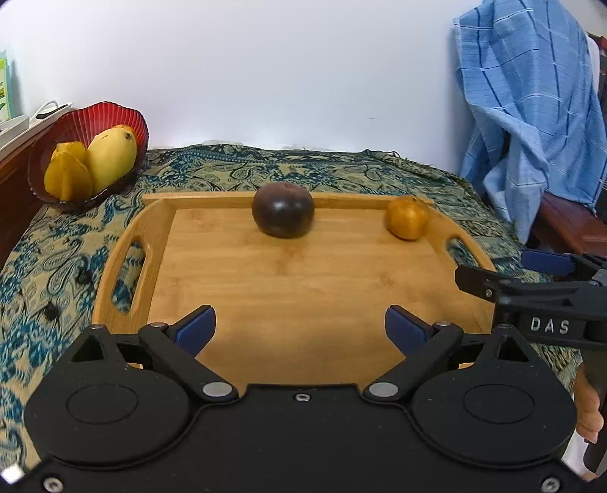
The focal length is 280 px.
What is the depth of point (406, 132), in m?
0.634
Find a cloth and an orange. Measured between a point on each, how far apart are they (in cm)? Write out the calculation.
Cloth: pixel (243, 173), depth: about 42.5 cm
Orange: pixel (407, 218), depth: about 29.4 cm
Difference in the image plane: about 22.0 cm
Depth difference = 42.5 - 29.4 = 13.1 cm
Straight-line distance = sqrt(difference in the image plane^2 + depth difference^2) = sqrt(22.0^2 + 13.1^2) = 25.6 cm
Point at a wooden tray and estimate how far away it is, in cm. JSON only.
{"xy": [288, 288], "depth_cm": 24.5}
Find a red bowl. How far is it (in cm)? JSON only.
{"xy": [99, 118], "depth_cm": 37.6}
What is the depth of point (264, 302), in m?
0.231
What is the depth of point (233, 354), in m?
0.190
